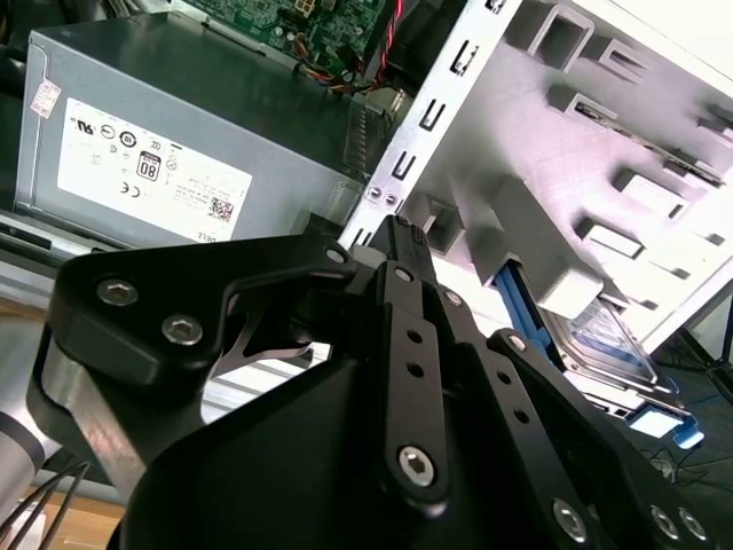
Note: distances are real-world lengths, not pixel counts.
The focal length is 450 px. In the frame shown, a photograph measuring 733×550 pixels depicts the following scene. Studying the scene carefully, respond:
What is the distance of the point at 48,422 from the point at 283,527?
0.180ft

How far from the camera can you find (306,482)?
6.2cm

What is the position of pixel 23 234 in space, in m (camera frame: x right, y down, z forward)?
(-0.154, -0.017, 0.201)

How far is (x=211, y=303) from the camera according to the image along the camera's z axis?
8.2 centimetres

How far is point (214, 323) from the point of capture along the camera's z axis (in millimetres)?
78

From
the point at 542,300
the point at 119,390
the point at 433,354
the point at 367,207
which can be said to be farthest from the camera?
the point at 542,300

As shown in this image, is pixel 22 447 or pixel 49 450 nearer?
pixel 22 447

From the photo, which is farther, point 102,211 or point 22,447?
point 22,447

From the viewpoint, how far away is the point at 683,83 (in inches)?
12.53

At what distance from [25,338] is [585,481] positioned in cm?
49.1

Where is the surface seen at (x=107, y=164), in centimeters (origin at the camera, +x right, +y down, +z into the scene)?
(-11.1, -4.7, 19.3)

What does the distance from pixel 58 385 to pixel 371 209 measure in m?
0.133

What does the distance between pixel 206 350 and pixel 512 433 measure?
2.08 inches

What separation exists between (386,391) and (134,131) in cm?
16.8

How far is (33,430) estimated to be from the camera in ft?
1.256

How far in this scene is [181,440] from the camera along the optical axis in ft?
0.203

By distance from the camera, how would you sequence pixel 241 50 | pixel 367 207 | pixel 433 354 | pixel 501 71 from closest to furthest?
pixel 433 354
pixel 367 207
pixel 241 50
pixel 501 71

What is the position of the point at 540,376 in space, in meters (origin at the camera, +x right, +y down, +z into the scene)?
(0.042, 0.025, 0.108)

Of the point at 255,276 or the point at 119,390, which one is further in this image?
the point at 255,276

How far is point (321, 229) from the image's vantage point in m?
0.200

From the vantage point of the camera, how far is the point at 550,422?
0.335 feet

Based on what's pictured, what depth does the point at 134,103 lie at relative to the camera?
0.591 ft

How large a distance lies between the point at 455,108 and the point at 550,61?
6.76 inches
